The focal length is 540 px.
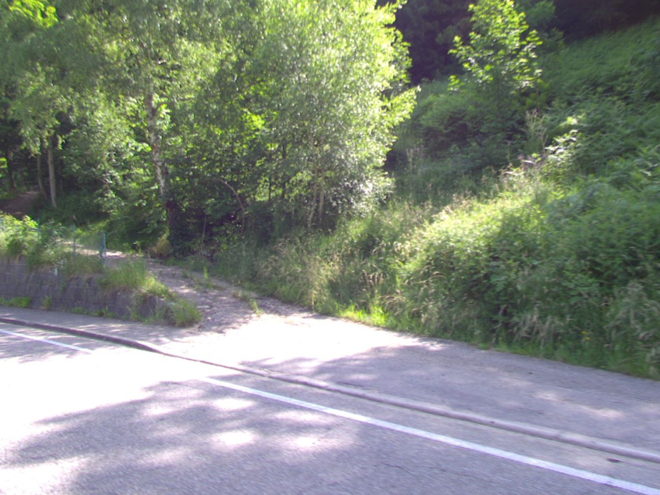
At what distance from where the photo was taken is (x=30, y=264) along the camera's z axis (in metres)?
15.8

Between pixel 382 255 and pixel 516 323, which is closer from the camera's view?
pixel 516 323

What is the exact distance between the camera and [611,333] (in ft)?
24.2

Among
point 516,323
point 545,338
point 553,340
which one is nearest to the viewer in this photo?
point 553,340

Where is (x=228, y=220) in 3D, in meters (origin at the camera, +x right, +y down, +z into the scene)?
(-3.61, -0.94, 19.08)

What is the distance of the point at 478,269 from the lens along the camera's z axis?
9325 mm

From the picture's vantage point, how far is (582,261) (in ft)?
26.7

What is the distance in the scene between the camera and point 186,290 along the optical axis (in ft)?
41.4

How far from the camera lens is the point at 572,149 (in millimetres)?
14918

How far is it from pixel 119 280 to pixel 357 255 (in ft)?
18.5

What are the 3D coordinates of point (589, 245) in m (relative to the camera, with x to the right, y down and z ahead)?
(3.93, -0.04, 8.32)

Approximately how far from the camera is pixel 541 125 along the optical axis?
16.3 metres

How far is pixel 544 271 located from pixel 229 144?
12.4 meters

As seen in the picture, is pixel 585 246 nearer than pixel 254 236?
Yes

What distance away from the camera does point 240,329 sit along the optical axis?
393 inches

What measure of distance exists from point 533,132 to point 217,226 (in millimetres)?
10861

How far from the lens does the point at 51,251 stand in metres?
15.1

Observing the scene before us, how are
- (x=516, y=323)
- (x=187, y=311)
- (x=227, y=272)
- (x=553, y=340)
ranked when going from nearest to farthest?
(x=553, y=340) → (x=516, y=323) → (x=187, y=311) → (x=227, y=272)

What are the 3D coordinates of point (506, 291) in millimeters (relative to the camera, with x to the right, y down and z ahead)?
(2808, 686, 8725)

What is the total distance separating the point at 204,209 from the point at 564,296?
11.9 metres

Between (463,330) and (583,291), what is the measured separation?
1.90 metres

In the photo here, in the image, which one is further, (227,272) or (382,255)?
(227,272)

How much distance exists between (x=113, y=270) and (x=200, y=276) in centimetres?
234
